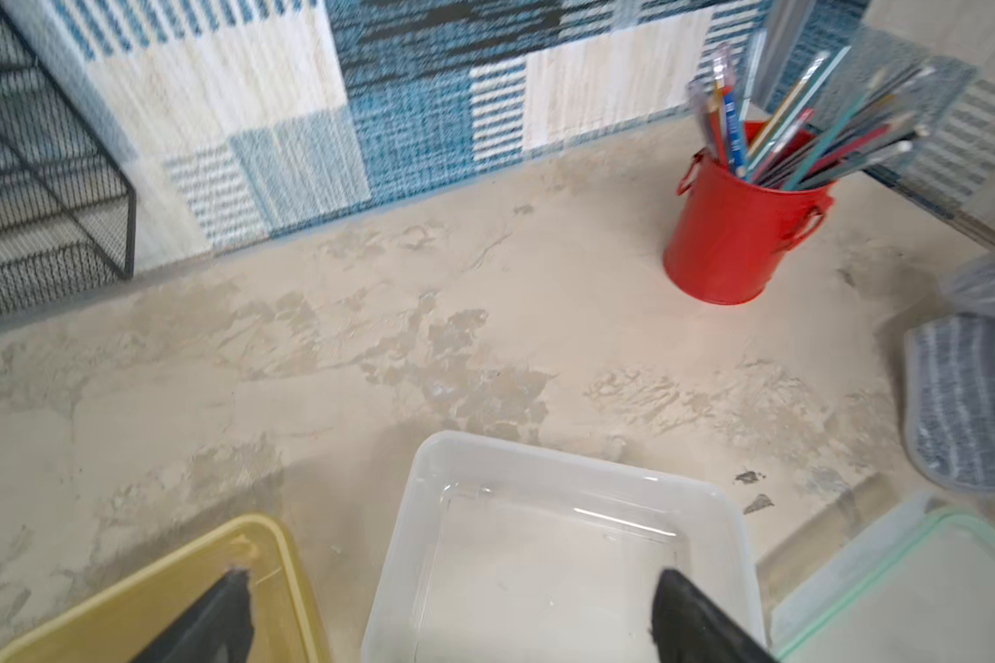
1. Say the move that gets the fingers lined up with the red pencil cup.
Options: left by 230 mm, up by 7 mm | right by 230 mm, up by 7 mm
right by 230 mm, up by 7 mm
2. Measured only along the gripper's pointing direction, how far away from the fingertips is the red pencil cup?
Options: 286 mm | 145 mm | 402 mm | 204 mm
286 mm
